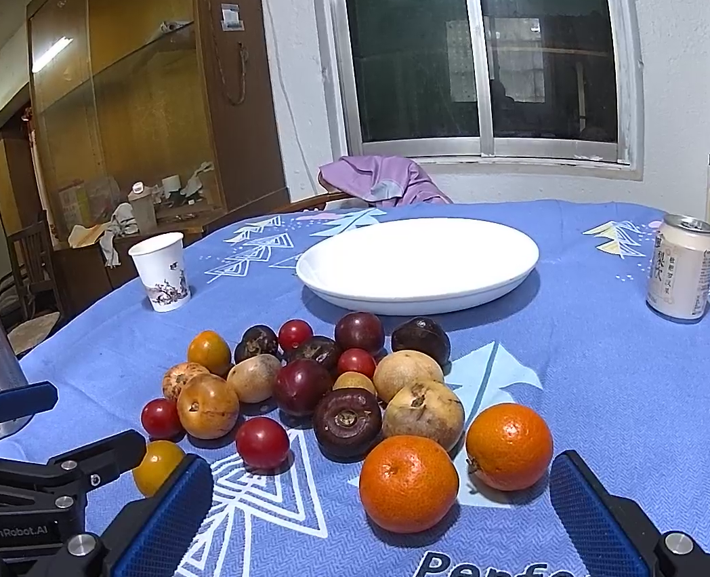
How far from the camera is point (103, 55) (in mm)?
1283

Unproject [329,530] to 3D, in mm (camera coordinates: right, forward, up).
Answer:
(-14, 184, -120)

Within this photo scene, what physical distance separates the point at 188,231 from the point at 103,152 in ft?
3.301

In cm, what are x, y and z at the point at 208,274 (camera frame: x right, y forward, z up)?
(-21.5, 58.8, 2.4)

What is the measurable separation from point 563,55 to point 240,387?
5.251 ft

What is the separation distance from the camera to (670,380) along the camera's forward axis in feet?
0.777

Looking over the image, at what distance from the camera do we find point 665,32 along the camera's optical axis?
0.937 m

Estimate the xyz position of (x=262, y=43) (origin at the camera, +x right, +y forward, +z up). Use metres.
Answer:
(-0.380, 1.439, 0.990)

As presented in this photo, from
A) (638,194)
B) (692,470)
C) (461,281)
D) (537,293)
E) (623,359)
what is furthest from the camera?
(638,194)

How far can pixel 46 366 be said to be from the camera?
39.0 cm

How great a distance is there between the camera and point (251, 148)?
4.817ft

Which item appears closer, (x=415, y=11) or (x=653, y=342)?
(x=653, y=342)

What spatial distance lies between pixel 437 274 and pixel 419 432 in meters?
0.267

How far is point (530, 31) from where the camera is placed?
4.098 ft

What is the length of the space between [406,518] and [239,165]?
1432mm

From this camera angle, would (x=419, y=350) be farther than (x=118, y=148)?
No

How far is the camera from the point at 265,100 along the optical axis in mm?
1507

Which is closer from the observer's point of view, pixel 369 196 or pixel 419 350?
pixel 419 350

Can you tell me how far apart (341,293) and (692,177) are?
1493 mm

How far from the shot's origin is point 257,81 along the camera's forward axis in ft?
4.746

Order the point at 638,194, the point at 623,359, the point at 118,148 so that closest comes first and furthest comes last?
the point at 623,359 < the point at 638,194 < the point at 118,148

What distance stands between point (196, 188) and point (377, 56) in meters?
0.919

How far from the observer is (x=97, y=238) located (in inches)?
57.39
